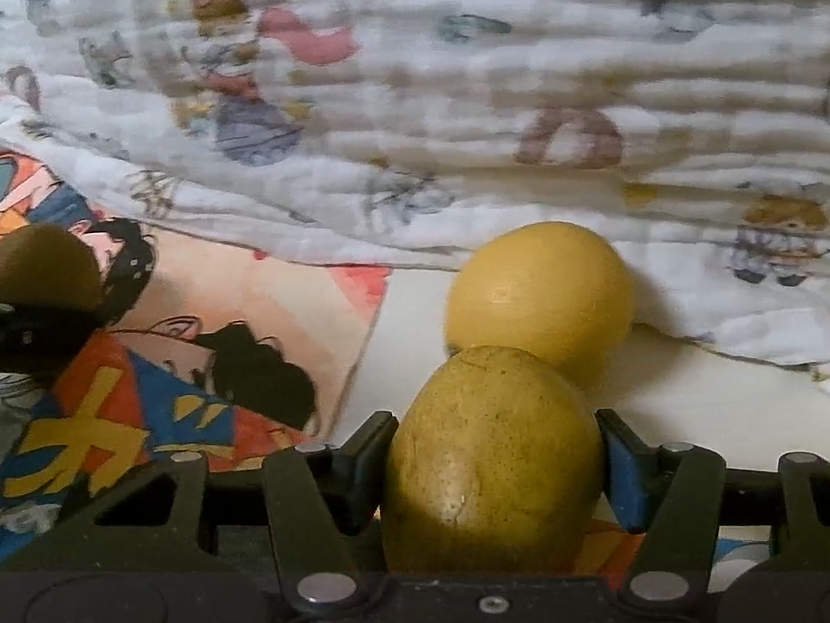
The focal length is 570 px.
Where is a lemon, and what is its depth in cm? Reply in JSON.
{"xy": [541, 287], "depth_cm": 16.6}
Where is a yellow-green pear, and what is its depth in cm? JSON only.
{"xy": [492, 478], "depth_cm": 10.4}
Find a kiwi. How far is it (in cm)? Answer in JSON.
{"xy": [36, 264], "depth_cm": 16.8}
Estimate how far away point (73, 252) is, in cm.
18.5
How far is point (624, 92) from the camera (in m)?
0.170
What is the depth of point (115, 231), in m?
0.238
